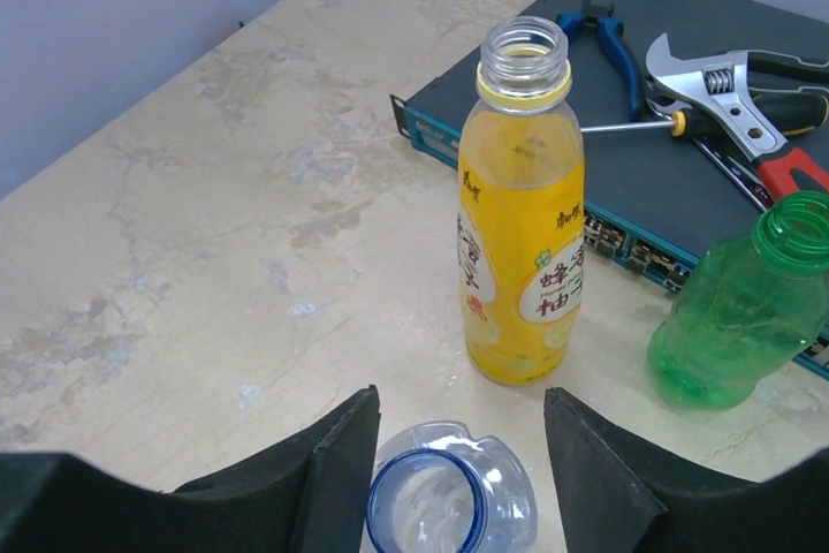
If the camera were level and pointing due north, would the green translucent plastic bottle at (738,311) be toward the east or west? east
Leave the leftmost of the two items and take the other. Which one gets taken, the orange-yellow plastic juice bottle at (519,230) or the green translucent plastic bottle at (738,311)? the green translucent plastic bottle
